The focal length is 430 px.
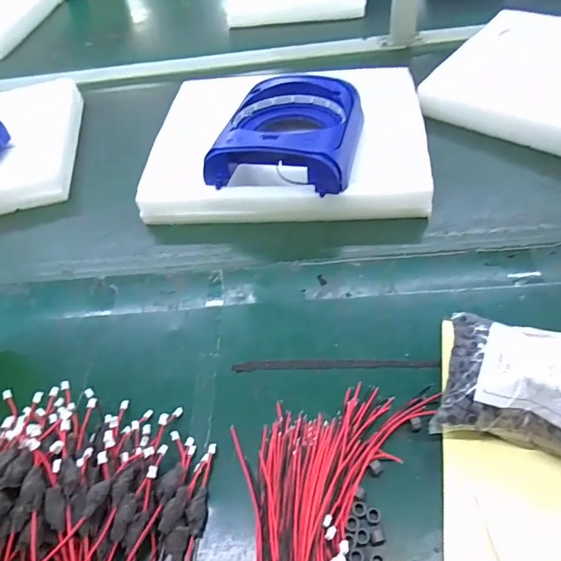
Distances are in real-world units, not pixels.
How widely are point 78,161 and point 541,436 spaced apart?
66.8 cm

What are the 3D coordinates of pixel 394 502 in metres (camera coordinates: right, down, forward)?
(0.084, 0.163, 0.319)

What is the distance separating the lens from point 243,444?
356mm

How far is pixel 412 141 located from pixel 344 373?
0.320 metres

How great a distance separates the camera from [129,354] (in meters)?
0.423

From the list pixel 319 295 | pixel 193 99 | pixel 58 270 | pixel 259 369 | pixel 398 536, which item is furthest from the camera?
pixel 193 99

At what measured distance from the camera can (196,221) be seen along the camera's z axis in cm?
55.2

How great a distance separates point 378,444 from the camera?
0.338m

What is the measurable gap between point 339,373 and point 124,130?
22.14 inches

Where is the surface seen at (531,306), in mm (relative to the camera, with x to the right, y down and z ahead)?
(239, 24, 413)

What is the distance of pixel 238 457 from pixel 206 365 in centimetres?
9.3

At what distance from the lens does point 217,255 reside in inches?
19.93

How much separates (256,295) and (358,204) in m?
0.156

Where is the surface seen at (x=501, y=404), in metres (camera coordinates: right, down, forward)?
(0.160, 0.090, 0.313)

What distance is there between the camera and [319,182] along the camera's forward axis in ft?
1.588

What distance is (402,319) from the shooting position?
418 millimetres

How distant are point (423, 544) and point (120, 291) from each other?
1.204 ft

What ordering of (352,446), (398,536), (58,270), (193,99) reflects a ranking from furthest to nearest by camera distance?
(193,99)
(58,270)
(352,446)
(398,536)

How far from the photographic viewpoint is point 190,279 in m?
0.478

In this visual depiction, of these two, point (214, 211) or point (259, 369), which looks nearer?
point (259, 369)

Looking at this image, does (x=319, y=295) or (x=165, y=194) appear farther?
(x=165, y=194)

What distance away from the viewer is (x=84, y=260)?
1.734 ft

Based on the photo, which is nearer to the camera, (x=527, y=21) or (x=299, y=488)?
(x=299, y=488)
